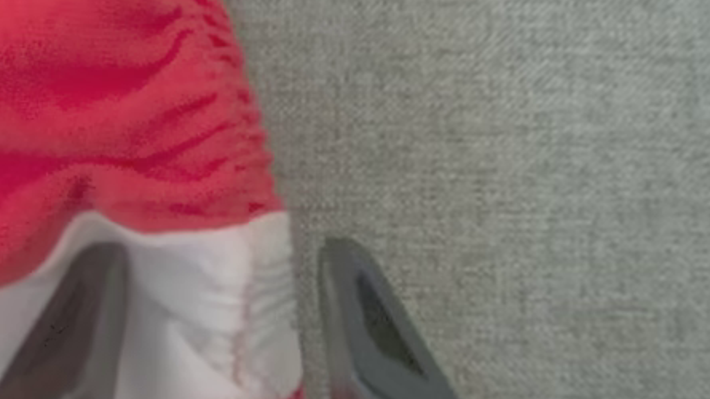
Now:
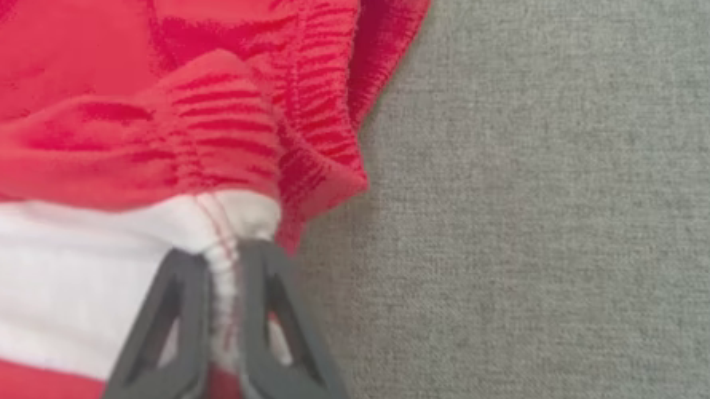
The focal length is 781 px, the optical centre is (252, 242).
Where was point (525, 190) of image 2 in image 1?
out of view
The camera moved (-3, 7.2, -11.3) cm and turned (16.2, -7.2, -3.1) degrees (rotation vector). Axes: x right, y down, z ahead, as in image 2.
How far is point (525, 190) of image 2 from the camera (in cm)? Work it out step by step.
Same point in image 1: out of view, so can't triangulate
Estimated depth ≈ 20.7 cm
